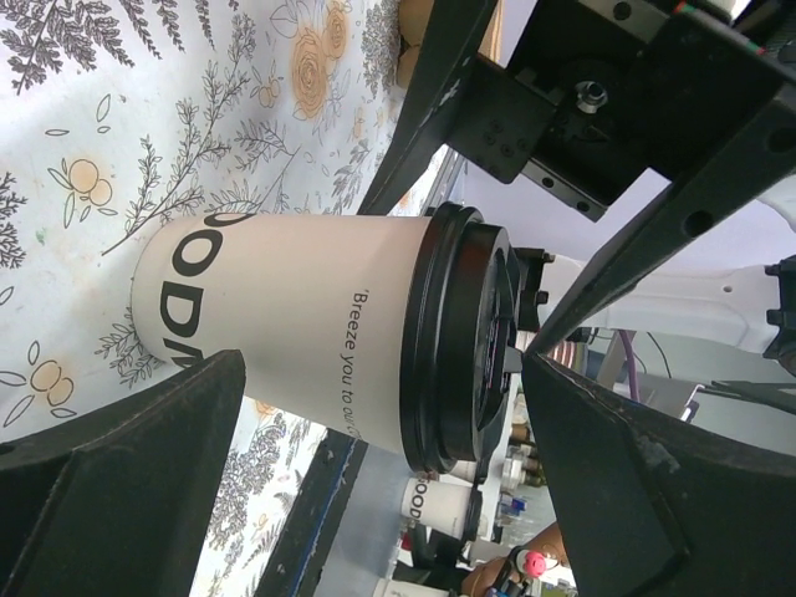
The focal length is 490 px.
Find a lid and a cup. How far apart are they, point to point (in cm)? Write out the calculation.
Lid: pixel (460, 323), depth ≈ 12.8 cm
Cup: pixel (371, 323), depth ≈ 13.3 cm
Difference across the image ≈ 2.4 cm
Depth difference = 13.3 − 12.8 = 0.5 cm
Straight-line distance = √(difference across the image² + depth difference²) = √(2.4² + 0.5²) = 2.5 cm
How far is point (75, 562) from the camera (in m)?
0.071
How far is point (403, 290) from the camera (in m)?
0.132
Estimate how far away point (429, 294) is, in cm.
12.8
